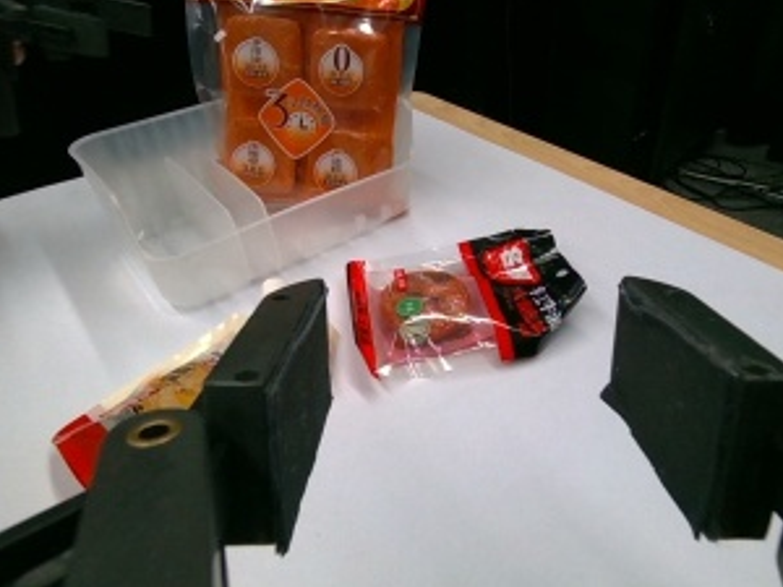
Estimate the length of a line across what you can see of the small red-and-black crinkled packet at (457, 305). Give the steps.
Actual size: about 14.9 cm
Edges: (356, 326), (584, 281)
Apparent size = sqrt((584 - 356)^2 + (326 - 281)^2) = 232 px
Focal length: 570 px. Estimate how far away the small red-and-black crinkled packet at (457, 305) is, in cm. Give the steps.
Distance = focal length * actual size / apparent size = 570 * 14.9 / 232 = 36.6 cm
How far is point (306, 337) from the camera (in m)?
0.083
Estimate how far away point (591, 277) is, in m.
0.413
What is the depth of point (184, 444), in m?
0.063
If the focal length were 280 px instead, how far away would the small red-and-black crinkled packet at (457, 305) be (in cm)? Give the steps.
Distance = focal length * actual size / apparent size = 280 * 14.9 / 232 = 18.0 cm
